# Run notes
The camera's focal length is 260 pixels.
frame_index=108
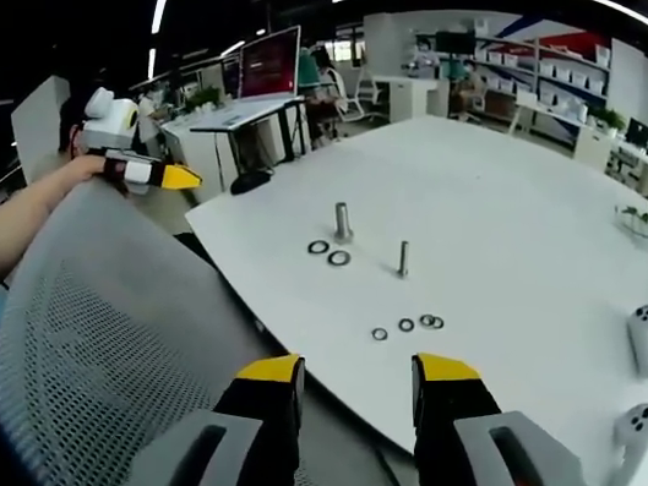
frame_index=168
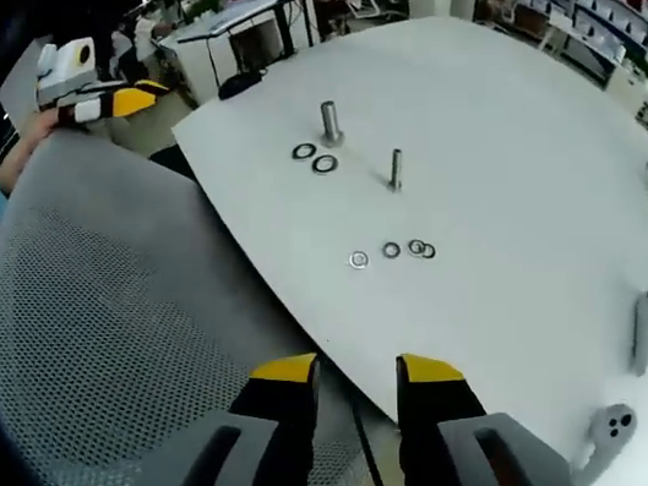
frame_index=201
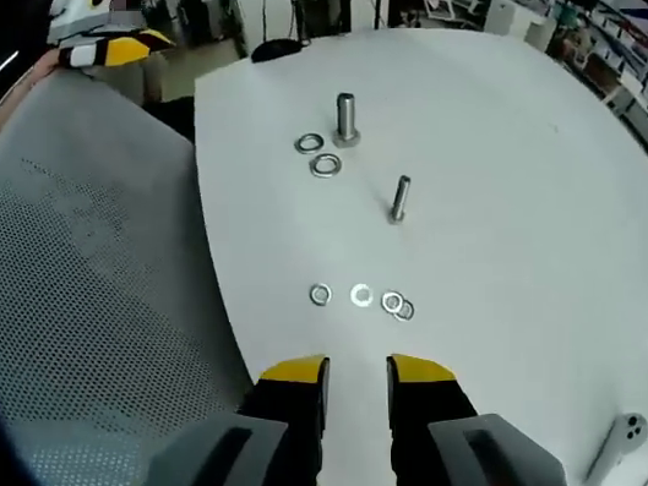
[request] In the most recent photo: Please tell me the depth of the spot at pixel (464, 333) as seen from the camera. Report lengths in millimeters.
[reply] Looks like 197 mm.
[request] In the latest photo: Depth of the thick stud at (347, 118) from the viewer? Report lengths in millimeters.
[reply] About 266 mm from the camera.
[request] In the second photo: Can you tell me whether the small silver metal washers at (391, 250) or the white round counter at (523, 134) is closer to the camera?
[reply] The small silver metal washers.
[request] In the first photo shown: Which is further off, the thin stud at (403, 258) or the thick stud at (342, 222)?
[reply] That would be the thick stud.
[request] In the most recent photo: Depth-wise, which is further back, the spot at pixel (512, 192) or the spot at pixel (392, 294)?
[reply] That's the spot at pixel (512, 192).
